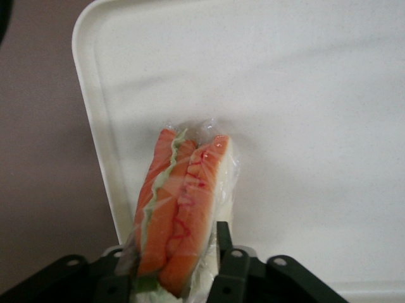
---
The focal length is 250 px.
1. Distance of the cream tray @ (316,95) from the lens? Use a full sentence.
The cream tray @ (316,95) is at a depth of 7.0 in.
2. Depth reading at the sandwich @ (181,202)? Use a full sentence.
The sandwich @ (181,202) has a depth from the camera of 5.6 in.
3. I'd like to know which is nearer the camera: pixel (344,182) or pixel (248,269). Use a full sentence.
Between pixel (344,182) and pixel (248,269), the one more in the foreground is pixel (248,269).
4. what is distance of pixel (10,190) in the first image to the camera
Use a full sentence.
The camera is separated from pixel (10,190) in the first image by 9.0 in.
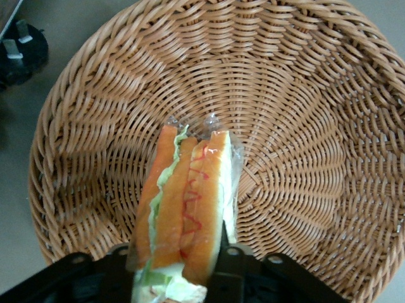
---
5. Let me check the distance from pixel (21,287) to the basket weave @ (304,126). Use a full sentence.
A straight line from pixel (21,287) to the basket weave @ (304,126) would be 8.3 in long.
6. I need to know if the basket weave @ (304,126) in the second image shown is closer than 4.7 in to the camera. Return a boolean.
False
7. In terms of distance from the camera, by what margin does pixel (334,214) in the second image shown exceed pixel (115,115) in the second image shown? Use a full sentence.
Depth-wise, pixel (334,214) in the second image shown exceeds pixel (115,115) in the second image shown by 1.8 in.
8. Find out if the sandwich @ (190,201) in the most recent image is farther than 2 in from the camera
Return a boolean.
True
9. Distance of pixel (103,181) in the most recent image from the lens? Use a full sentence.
Pixel (103,181) in the most recent image is at a depth of 8.0 in.
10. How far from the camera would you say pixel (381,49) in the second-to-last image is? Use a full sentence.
From where the picture was taken, pixel (381,49) in the second-to-last image is about 6.6 in away.
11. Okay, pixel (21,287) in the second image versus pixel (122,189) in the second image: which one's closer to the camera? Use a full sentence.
Looking at pixel (21,287) in the second image and pixel (122,189) in the second image, what sits nearer the lens is pixel (21,287) in the second image.
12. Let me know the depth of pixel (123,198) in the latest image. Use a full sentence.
Relative to the camera, pixel (123,198) in the latest image sits at a depth of 8.1 in.
